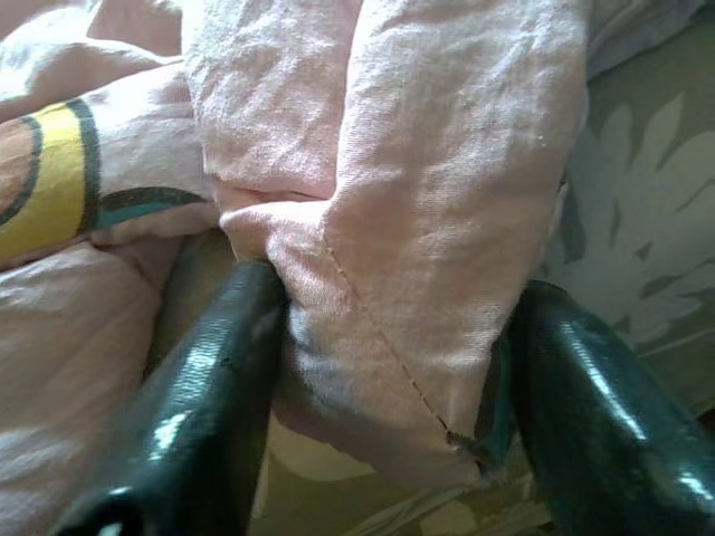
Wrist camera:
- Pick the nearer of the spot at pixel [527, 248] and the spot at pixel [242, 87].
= spot at pixel [527, 248]
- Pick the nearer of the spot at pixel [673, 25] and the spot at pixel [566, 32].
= spot at pixel [566, 32]
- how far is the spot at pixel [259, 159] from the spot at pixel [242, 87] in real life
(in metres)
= 0.019
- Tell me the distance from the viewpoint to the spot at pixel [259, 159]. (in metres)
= 0.094
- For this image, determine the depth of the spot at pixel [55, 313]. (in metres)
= 0.112
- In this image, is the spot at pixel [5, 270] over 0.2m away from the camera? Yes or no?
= no
